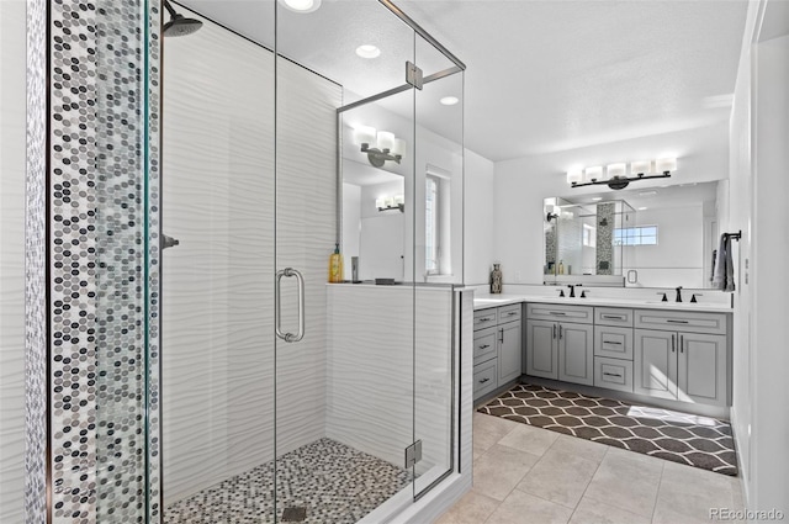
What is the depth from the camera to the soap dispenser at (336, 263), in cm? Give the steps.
Edge pixels: (336, 244), (336, 282)
Actual size across the line of sight ≈ 18.1 cm
Apparent size = 282 − 244 = 38 px
Focal length ≈ 410 px
Distance = focal length × actual size / apparent size = 410 × 18.1 / 38 = 195.3 cm
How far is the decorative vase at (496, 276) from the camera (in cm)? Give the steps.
Edge pixels: (496, 263), (496, 293)
Actual size across the line of sight ≈ 36.8 cm
Apparent size = 293 − 263 = 30 px
Distance = focal length × actual size / apparent size = 410 × 36.8 / 30 = 502.9 cm
